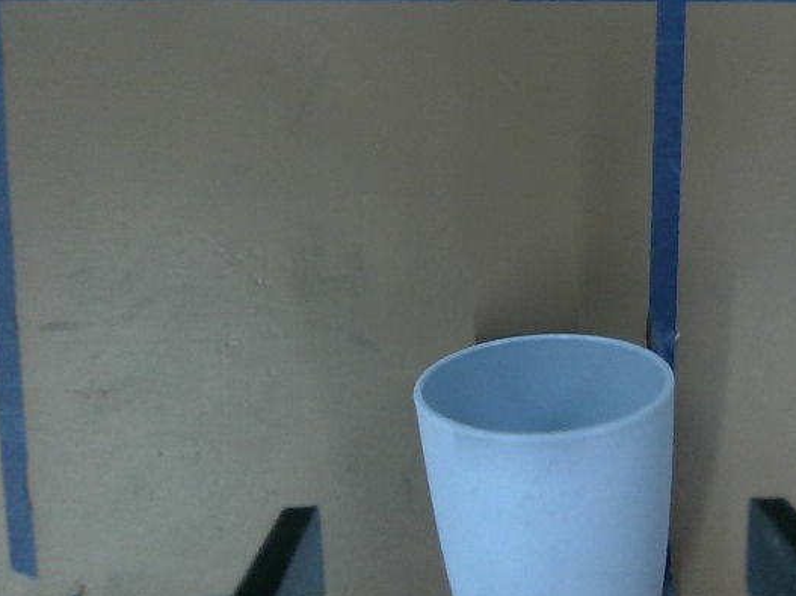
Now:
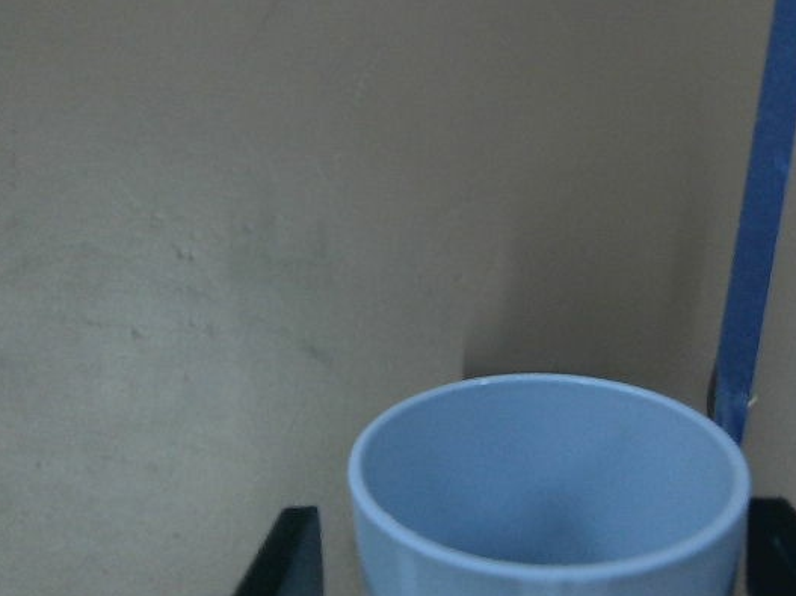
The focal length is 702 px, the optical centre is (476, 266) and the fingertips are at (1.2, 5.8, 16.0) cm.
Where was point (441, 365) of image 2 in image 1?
[457, 338]
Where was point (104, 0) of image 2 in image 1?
[183, 108]
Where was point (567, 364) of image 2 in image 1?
[546, 325]
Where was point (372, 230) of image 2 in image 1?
[395, 248]
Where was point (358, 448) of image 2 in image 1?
[418, 387]
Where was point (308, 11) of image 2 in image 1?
[332, 100]
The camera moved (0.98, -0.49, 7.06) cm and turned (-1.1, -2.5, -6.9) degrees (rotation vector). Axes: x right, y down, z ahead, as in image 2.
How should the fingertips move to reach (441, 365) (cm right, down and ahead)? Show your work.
Same point in image 1: (457, 338)
Lens distortion: small
Corrected for the turn = (457, 338) rotated by (1.1, 2.5, 6.9) degrees = (480, 323)
Shift in y = 323 - 365 = -42 px
Pixels from centre = 323 - 266 = 57 px
Depth = (focal length × move down - pixels from centre × move ahead) / shift = (702 × (-0.49) - 57 × 7.06) / (-42) = (-343.98 - 402.42) / (-42) = -746.4 / (-42) = 17.8 cm
Right of the camera = (x - centre x) × depth / focal length = (441 - 476) × 17.8 / 702 = -0.9 cm
Down from the camera = (y - centre y) × depth / focal length = (365 - 266) × 17.8 / 702 = 2.5 cm
From the fingertips = (right, down, depth) - fingertips = (-0.9, 2.5, 17.8) - (1.2, 5.8, 16.0) = (-2.1, -3.3, 1.8) cm
Between the fingers? no
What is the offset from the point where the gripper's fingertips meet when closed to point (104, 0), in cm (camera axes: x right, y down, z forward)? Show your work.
Same point in image 1: (183, 108)
Lens distortion: small
Corrected for the turn = (183, 108) rotated by (1.1, 2.5, 6.9) degrees = (238, 65)
Shift in x = 238 - 104 = 134 px
Pixels from centre = 238 - 476 = -238 px
Depth = (focal length × move right - pixels from centre × move ahead) / shift = (702 × 0.98 - (-238) × 7.06) / 134 = (687.96 - (-1680.28)) / 134 = 2368.24 / 134 = 17.7 cm
Right of the camera = (x - centre x) × depth / focal length = (104 - 476) × 17.7 / 702 = -9.4 cm
Down from the camera = (y - centre y) × depth / focal length = (0 - 266) × 17.7 / 702 = -6.7 cm
From the fingertips = (right, down, depth) - fingertips = (-9.4, -6.7, 17.7) - (1.2, 5.8, 16.0) = (-10.6, -12.5, 1.7) cm
Between the fingers? no
